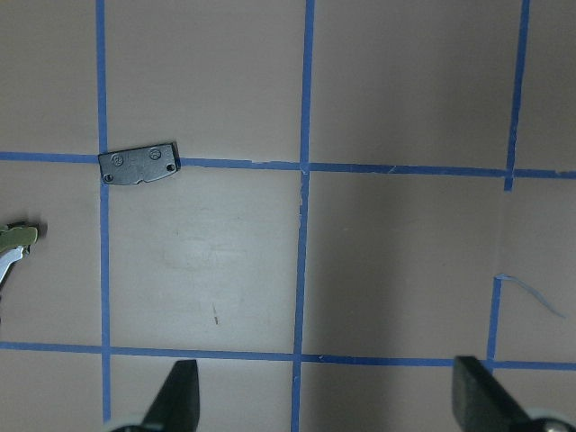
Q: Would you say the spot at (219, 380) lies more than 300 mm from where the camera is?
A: Yes.
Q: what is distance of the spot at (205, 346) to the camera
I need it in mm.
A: I'd estimate 524 mm.
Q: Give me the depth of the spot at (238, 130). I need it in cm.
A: The camera is 49.2 cm from the spot at (238, 130).
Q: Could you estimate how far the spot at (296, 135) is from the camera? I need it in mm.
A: 492 mm.
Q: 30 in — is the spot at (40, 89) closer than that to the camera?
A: Yes.
